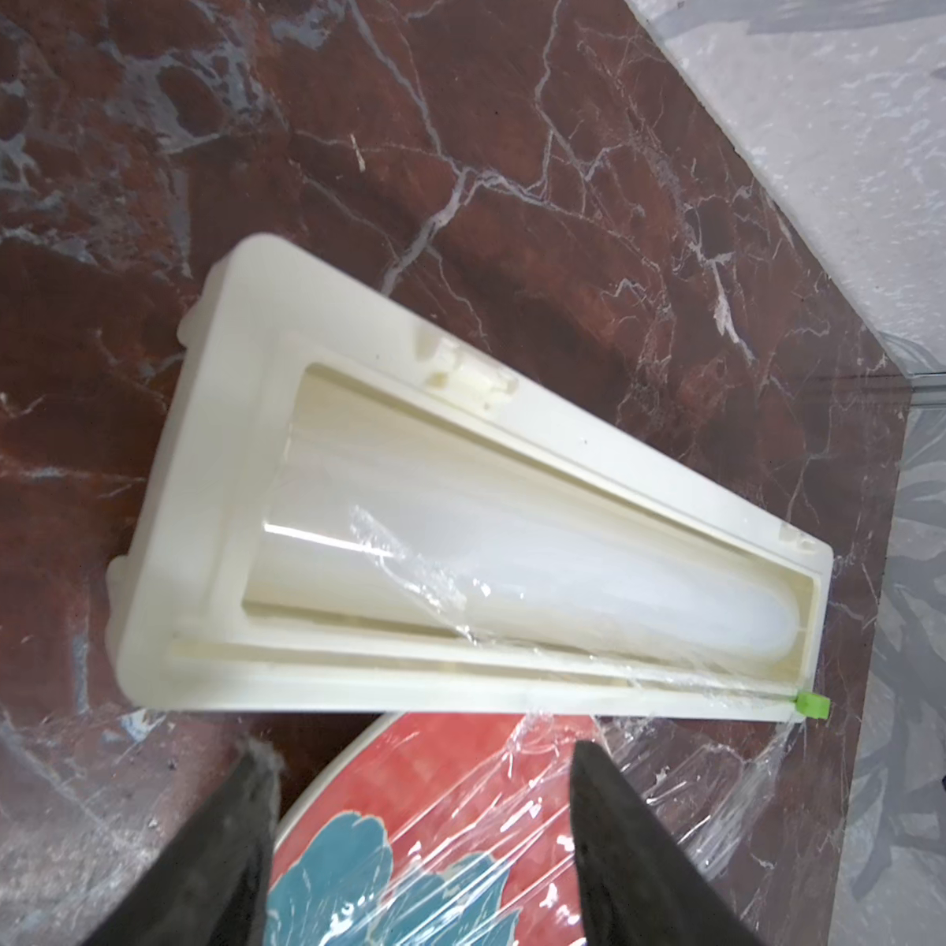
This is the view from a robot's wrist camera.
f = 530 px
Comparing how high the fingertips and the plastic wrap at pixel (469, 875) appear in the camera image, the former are higher.
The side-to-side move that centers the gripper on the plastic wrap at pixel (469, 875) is 22 mm right.
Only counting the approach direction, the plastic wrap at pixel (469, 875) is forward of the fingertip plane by 76 mm.
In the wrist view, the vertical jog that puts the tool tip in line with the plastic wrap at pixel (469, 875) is 176 mm down.
